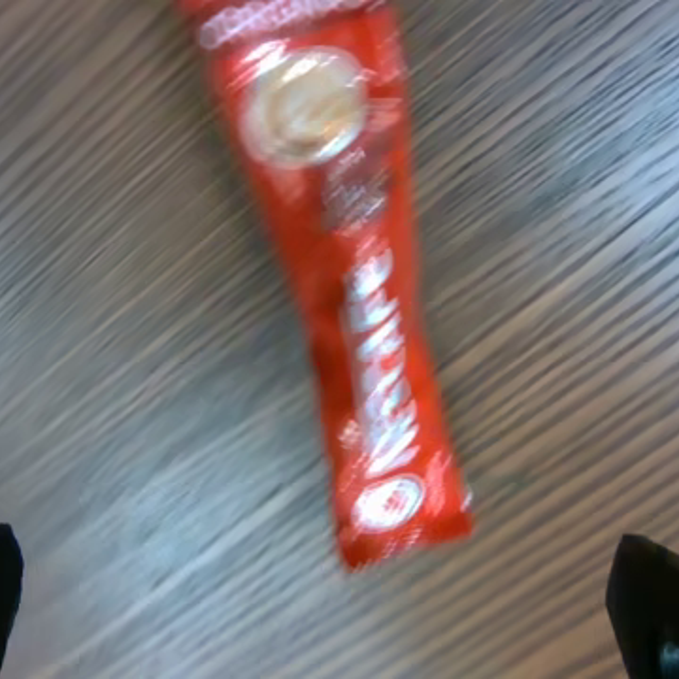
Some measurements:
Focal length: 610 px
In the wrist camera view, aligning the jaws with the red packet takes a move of 1 mm left and 70 mm up.
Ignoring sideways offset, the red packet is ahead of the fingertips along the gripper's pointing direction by 31 mm.
